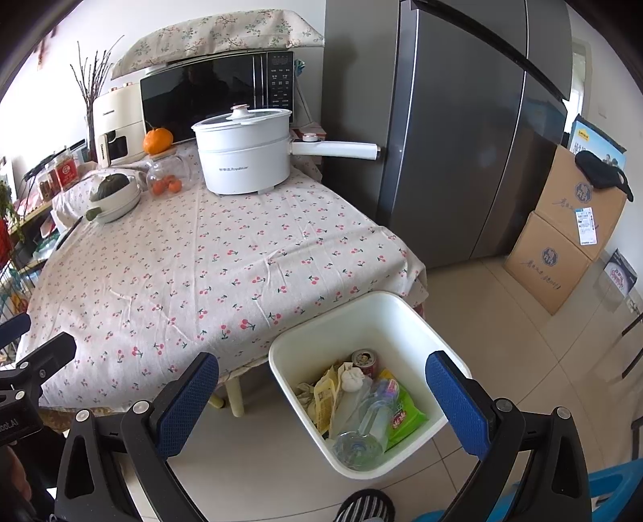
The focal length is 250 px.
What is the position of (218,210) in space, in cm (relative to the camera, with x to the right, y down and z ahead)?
(-22.0, -11.1, 49.1)

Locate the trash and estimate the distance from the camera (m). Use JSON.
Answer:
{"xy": [362, 406], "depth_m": 0.302}

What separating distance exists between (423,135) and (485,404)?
1.779 feet

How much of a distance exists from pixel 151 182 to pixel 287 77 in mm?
475

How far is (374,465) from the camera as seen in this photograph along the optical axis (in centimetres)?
20.0

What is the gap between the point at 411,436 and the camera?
25.7cm

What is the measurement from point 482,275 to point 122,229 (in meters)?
1.18

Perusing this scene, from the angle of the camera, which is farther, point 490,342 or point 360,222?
point 490,342

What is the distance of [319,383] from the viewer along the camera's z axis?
0.35 m

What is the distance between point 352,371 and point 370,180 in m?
0.49

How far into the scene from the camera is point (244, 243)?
0.40 metres

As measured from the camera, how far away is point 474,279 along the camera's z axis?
2.628ft

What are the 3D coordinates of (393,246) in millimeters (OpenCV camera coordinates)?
(117, -24, 391)

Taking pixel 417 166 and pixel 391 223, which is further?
pixel 391 223

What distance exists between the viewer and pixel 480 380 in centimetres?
50.5

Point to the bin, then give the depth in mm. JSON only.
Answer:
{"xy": [406, 310], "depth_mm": 362}

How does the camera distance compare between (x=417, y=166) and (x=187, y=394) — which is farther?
(x=417, y=166)

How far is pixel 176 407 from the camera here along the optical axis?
0.06m

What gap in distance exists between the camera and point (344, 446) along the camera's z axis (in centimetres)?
22.2
